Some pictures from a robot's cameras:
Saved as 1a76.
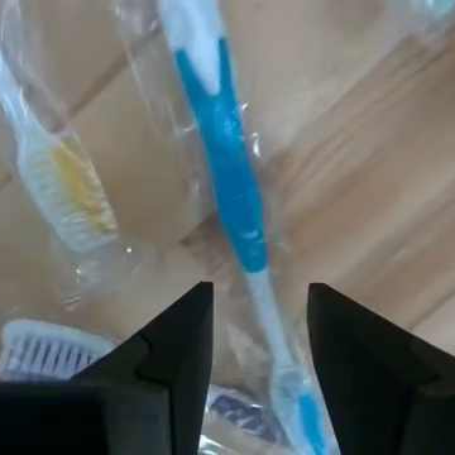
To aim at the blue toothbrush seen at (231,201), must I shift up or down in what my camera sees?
up

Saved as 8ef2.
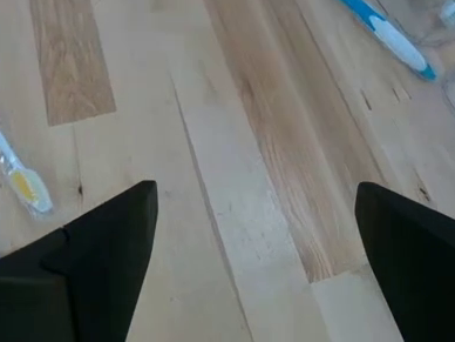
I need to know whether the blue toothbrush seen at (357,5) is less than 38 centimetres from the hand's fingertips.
yes

